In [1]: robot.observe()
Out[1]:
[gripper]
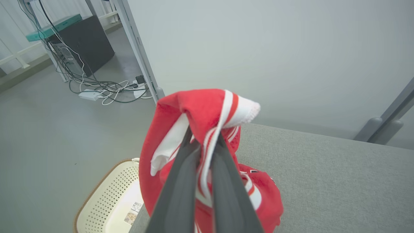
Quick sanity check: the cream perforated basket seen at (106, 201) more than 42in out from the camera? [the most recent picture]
No

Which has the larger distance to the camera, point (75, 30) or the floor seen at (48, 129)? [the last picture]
point (75, 30)

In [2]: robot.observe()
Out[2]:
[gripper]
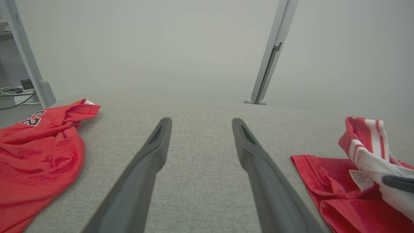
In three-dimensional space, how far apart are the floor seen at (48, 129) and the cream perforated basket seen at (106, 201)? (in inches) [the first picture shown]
40.4

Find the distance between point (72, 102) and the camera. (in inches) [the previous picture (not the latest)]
52.0

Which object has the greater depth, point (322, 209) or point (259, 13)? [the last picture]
point (259, 13)

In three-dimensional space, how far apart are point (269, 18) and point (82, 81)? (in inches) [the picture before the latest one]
69.7

